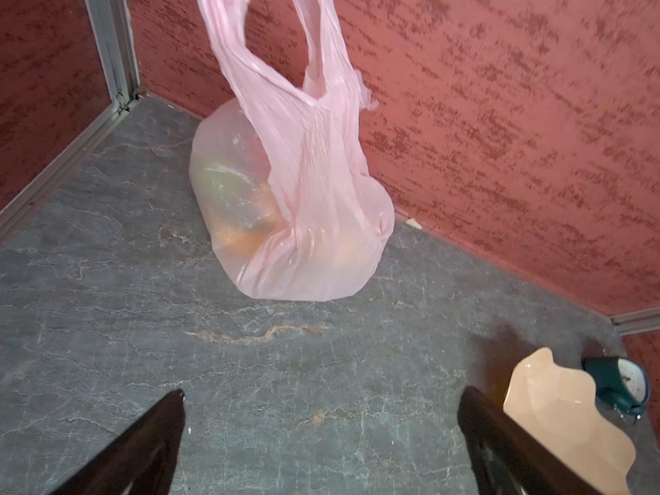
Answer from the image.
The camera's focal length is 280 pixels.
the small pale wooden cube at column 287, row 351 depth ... not in the image
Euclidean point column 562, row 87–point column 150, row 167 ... 0.551 m
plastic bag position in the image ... column 305, row 223
